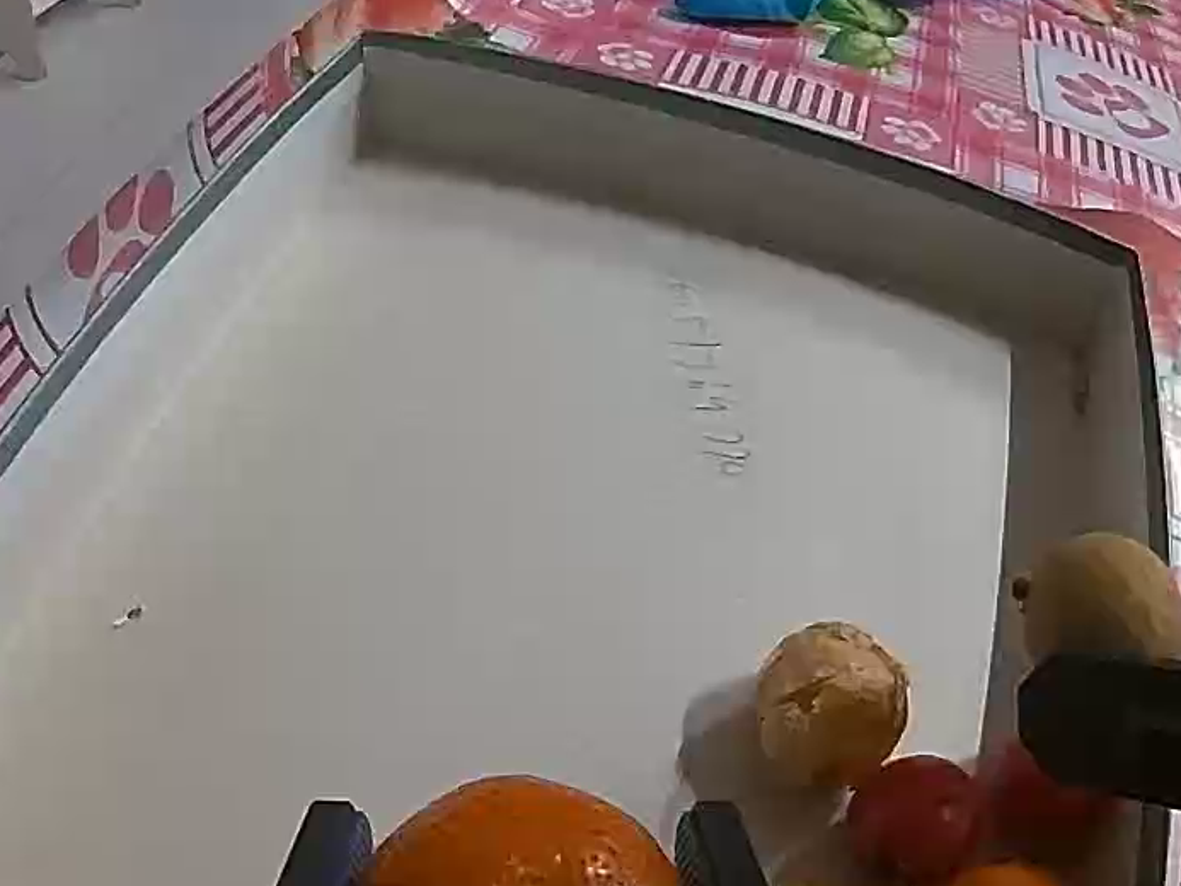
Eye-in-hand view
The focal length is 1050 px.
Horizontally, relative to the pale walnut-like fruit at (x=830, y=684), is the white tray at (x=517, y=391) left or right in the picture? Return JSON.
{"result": "left"}

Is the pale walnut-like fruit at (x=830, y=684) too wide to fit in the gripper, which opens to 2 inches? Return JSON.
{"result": false}

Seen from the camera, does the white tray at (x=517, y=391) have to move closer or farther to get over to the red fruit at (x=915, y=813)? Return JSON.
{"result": "closer"}

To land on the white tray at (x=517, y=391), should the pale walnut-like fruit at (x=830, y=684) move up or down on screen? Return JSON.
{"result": "up"}

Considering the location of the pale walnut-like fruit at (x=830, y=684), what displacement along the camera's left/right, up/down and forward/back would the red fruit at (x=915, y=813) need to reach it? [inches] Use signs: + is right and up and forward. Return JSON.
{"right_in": -0.5, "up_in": 0.8, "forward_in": 0.4}

